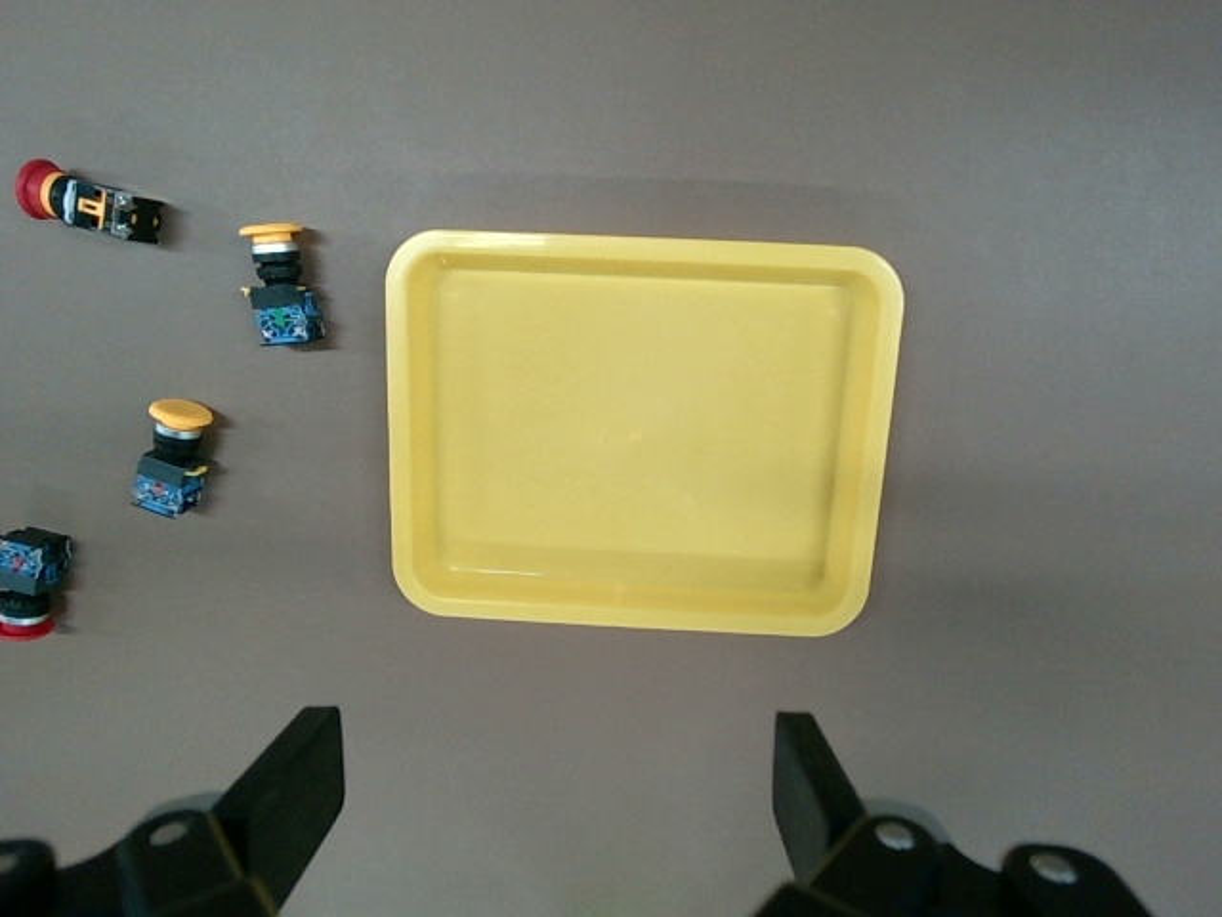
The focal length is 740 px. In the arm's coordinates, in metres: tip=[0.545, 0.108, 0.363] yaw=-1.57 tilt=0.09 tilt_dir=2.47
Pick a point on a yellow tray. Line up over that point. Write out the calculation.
Yellow tray: at (638, 430)
Going straight down, the gripper lands at: (624, 448)
Offset right in the image ≈ 0.010 m
Offset up in the image ≈ 0.013 m
Image right, in the arm's axes = (cos(yaw), sin(yaw)) = (cos(-1.57), sin(-1.57)) = (0.001, -1.000)
Image up, in the arm's axes = (-sin(yaw), cos(yaw)) = (1.000, 0.001)
Move = offset right × image right + offset up × image up = 0.010 × (0.001, -1.000) + 0.013 × (1.000, 0.001) = (0.013, -0.010) m
New position = tip + move = (0.545, 0.108) + (0.013, -0.010) = (0.558, 0.098) m
Length of the move = √(0.013² + (-0.010)²) = 0.016 m
Lined up before moving (within 0.02 m)? 0.016 < 0.02, so yes
